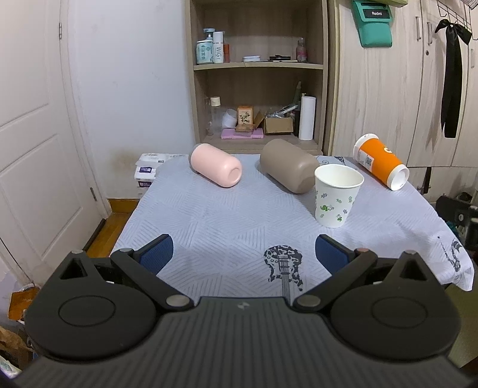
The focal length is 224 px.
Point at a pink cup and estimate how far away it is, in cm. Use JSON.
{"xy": [215, 164], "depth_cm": 40.8}
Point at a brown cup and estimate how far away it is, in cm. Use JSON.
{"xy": [289, 169], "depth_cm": 38.1}
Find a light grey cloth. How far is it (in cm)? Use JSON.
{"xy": [227, 221], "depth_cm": 34.5}
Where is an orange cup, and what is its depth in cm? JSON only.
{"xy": [379, 160], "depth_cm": 41.6}
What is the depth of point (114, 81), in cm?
102.5
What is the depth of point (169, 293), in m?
0.062
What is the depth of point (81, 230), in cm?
116.6
